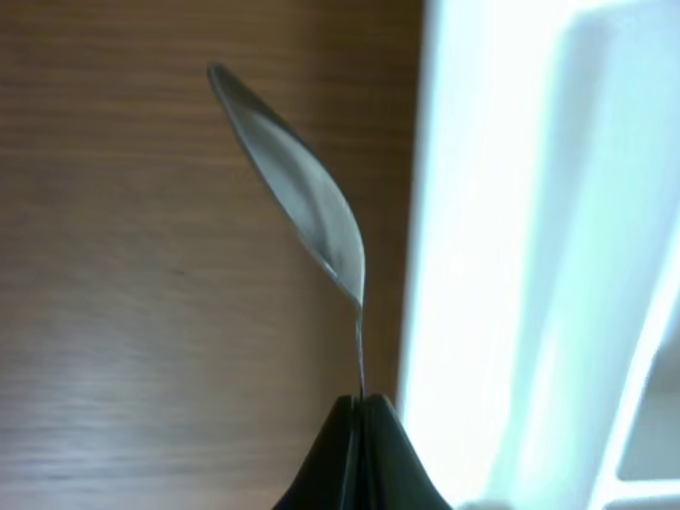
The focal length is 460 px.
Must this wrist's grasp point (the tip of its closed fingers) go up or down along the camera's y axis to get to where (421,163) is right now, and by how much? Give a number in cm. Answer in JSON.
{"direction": "up", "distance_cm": 7.1}

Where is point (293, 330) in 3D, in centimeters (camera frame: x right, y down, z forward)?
(-2.1, 3.6, 21.8)

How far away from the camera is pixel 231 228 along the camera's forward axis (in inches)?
7.81

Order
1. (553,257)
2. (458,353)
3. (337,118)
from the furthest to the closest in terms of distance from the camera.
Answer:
(458,353), (553,257), (337,118)

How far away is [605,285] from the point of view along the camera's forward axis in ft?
0.688

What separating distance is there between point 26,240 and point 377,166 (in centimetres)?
14.8

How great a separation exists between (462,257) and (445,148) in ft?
0.164

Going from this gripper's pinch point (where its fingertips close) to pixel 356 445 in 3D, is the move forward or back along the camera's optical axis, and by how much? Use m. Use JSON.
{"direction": "back", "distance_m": 0.018}

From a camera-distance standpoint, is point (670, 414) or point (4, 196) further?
point (670, 414)

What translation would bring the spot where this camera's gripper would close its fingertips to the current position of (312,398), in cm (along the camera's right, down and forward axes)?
(-1.8, 3.9, 13.8)

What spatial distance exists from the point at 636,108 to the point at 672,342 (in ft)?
0.402

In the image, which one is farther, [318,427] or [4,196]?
[318,427]

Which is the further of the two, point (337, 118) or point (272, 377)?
point (272, 377)

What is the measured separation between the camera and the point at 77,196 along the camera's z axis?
19.0 cm

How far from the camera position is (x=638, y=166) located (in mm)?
189

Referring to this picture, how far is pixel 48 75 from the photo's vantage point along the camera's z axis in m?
0.172

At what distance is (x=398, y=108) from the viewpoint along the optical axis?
179 millimetres

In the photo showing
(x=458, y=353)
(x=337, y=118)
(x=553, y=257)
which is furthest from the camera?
(x=458, y=353)

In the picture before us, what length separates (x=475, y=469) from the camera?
255mm

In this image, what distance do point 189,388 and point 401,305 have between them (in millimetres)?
112

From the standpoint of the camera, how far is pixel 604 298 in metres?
0.212

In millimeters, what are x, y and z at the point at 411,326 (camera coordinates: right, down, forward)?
(34, 34, 217)

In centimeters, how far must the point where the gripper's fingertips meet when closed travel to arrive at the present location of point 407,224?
11.5

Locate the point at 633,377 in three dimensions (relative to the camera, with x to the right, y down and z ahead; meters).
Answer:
(0.152, 0.064, 0.228)

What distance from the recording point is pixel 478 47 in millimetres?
171

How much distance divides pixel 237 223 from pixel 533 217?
12.8 centimetres

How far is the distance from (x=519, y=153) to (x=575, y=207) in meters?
0.037
